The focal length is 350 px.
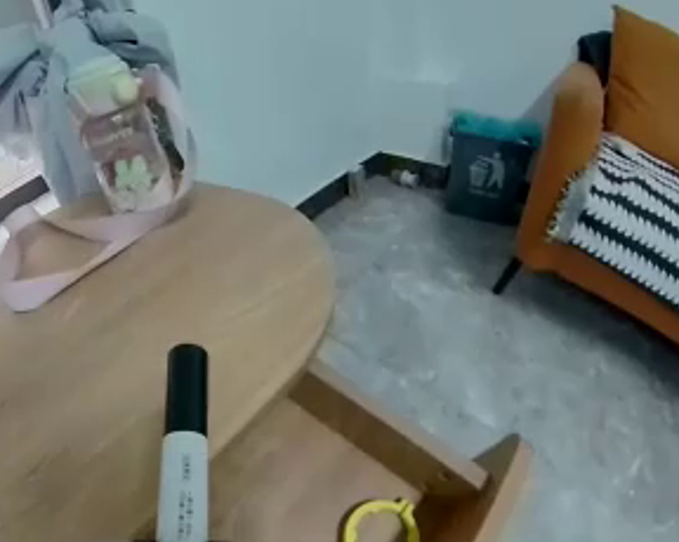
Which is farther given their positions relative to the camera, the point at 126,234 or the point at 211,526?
the point at 126,234

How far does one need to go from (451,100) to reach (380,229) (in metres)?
0.55

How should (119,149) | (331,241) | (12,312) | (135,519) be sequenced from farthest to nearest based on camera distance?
1. (331,241)
2. (119,149)
3. (12,312)
4. (135,519)

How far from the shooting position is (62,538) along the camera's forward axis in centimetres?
11.4

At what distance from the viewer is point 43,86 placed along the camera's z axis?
0.40 meters

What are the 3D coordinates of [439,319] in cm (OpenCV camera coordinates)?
(25.1, 11.2, 93.9)

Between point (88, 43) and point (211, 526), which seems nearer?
point (211, 526)

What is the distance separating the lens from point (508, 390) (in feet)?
2.57

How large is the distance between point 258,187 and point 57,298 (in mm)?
746

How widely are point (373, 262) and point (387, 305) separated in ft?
0.60

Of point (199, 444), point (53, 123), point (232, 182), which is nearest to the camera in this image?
point (199, 444)

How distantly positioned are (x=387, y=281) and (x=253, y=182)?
17.57 inches

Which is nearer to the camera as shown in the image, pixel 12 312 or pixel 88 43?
pixel 12 312

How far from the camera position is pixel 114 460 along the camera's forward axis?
0.518 ft

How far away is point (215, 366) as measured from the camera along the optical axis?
0.731 ft

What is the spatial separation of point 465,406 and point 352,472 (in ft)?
1.74

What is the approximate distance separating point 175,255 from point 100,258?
90 millimetres

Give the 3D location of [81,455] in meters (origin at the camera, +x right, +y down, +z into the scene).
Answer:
(-0.151, 0.110, 0.156)

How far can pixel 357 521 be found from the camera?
0.816 feet

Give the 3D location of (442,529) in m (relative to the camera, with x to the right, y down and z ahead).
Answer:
(0.096, 0.189, 0.248)

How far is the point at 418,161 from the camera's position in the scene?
58.87 inches

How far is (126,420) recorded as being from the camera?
181 mm

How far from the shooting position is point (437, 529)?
253 millimetres
